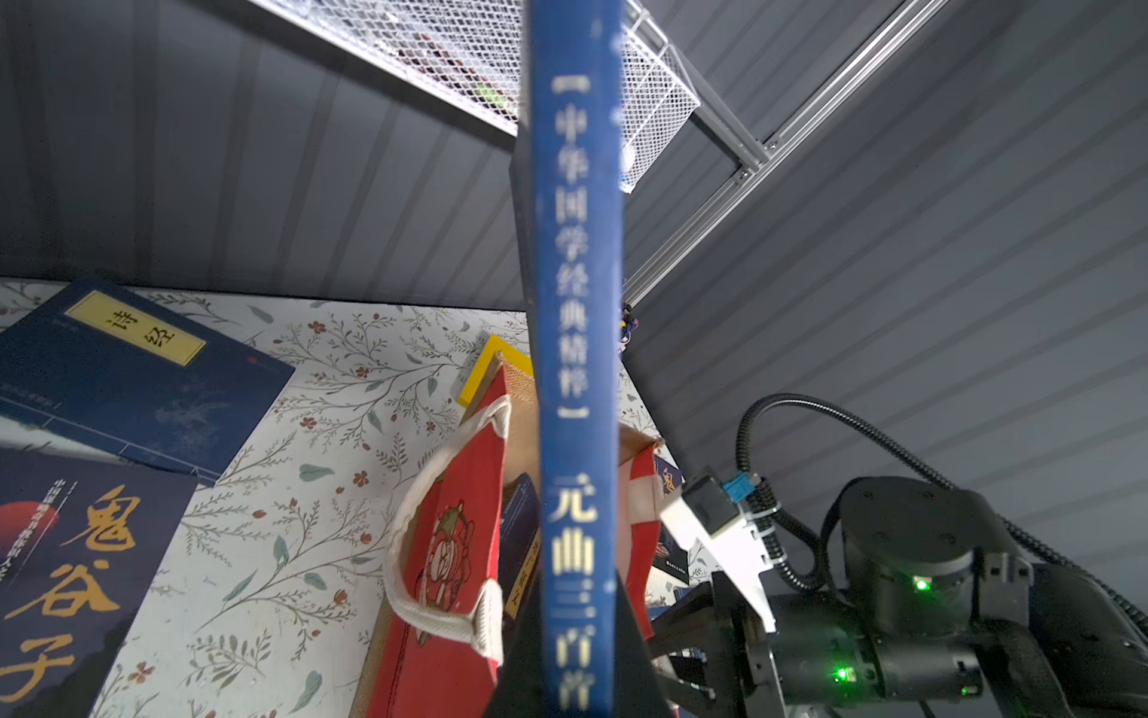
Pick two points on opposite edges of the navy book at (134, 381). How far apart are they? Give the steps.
Actual size ≈ 13.6 cm
Opposite edges: (108, 451), (163, 307)
Size in pixels = √((163 − 108)² + (451 − 307)²) = 154 px
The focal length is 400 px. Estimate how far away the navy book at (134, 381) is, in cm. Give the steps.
Distance from the camera = focal length × actual size / size in pixels = 400 × 13.6 / 154 = 35.3 cm
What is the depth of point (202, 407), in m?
0.382
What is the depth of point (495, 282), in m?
0.696
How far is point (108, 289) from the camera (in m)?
0.377
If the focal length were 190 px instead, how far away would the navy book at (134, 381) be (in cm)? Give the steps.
Distance from the camera = focal length × actual size / size in pixels = 190 × 13.6 / 154 = 16.8 cm
